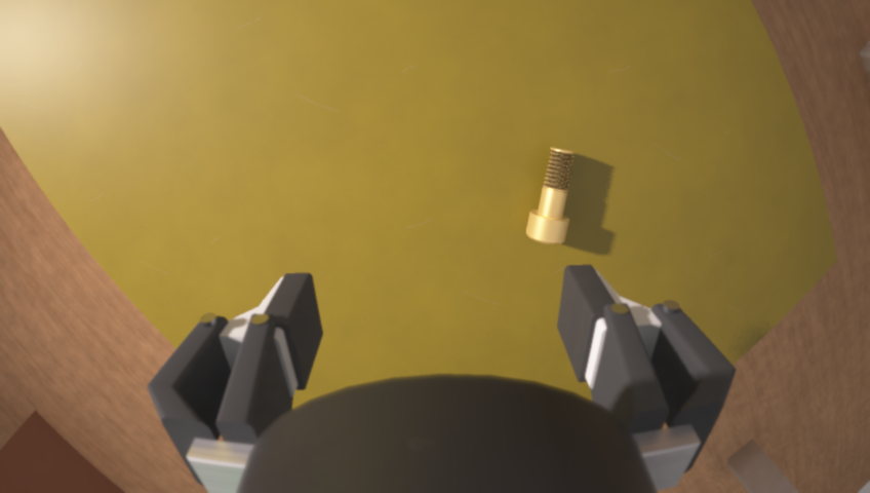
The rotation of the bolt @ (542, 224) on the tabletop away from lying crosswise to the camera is 82 deg.
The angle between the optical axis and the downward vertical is 19 deg.
